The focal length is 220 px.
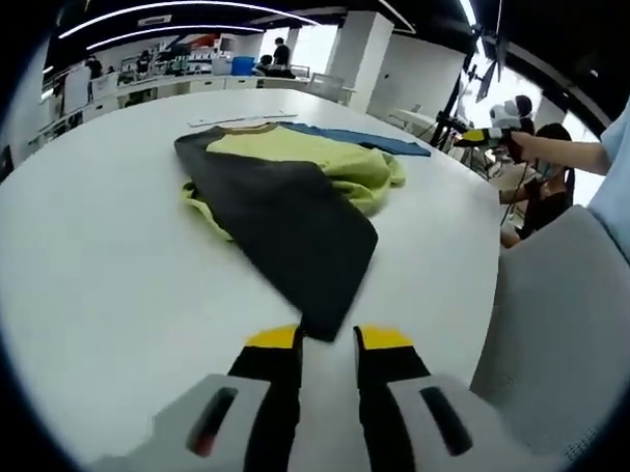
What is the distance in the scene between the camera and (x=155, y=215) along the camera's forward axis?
0.169 meters

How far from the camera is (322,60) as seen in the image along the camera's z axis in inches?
155.05

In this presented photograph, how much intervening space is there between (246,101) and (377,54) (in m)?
4.352

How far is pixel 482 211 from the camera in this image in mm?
344

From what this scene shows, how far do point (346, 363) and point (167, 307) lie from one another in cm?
11.9

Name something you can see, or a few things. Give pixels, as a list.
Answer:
- blue panel [357,138]
- yellow-green garment [326,156]
- white table [88,260]

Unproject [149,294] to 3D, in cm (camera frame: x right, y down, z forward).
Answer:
(-11.5, 4.0, 11.6)

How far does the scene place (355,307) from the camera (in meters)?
0.147

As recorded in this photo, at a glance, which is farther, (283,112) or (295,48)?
(295,48)

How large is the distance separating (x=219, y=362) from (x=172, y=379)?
0.032m

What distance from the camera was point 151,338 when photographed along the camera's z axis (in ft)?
0.313

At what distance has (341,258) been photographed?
0.528 feet

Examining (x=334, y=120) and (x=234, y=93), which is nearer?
(x=334, y=120)

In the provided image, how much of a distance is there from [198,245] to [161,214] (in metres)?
0.064

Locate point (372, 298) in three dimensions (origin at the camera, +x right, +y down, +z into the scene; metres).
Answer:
(0.042, 0.047, 0.155)

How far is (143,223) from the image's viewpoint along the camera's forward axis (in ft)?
0.520

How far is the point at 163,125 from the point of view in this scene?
36.0 centimetres

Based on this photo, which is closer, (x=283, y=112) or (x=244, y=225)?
(x=244, y=225)
